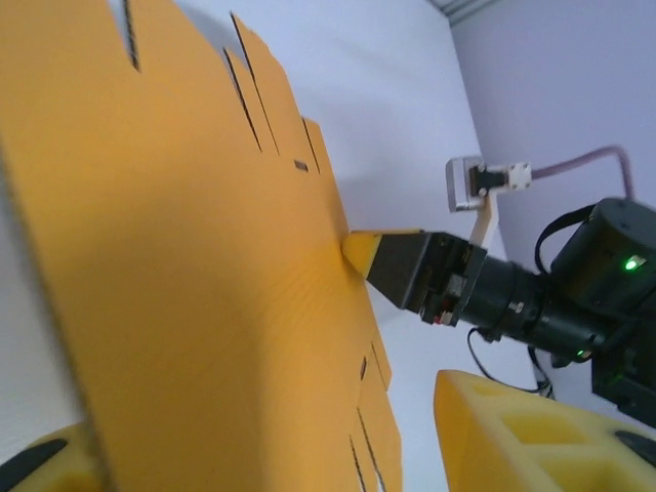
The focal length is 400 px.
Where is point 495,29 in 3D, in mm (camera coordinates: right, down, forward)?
(308, -392, 721)

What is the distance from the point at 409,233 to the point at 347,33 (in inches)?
10.99

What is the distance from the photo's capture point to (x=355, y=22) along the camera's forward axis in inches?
17.73

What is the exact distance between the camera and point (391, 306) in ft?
1.287

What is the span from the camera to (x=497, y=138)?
73.3 centimetres

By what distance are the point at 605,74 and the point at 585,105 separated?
5.0 centimetres

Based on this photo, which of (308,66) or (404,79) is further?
(404,79)

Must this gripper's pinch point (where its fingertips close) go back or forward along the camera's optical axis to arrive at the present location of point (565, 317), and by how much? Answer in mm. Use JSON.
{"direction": "forward", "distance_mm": 167}

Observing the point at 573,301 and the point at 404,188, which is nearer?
the point at 573,301

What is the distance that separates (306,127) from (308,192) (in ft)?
0.263

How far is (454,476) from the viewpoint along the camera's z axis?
8.0cm

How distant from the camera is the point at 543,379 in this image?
0.743m

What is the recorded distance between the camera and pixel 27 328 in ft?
0.553

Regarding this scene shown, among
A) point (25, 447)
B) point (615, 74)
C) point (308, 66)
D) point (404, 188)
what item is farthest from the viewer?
point (615, 74)

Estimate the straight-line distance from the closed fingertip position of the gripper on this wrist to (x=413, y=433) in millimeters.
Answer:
333

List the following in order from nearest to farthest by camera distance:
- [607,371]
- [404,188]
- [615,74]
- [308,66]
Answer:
[607,371] < [308,66] < [404,188] < [615,74]

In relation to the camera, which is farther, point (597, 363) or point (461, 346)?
point (461, 346)

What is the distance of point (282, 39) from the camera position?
1.119 ft

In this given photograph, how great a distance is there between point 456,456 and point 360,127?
37.3 centimetres

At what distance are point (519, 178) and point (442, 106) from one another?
394 millimetres

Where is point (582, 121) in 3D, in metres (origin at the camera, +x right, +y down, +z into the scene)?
(0.423, -0.205, 0.654)

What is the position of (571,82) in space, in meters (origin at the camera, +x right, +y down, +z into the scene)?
(0.407, -0.271, 0.658)

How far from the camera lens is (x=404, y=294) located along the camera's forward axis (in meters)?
0.263

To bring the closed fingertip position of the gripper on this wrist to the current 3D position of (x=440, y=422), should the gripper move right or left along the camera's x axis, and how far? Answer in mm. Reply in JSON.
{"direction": "right", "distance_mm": 24}

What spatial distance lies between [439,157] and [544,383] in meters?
0.482

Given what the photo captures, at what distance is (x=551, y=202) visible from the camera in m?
0.691

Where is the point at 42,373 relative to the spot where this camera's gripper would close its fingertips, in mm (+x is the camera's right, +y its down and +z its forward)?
(-123, 20, 77)
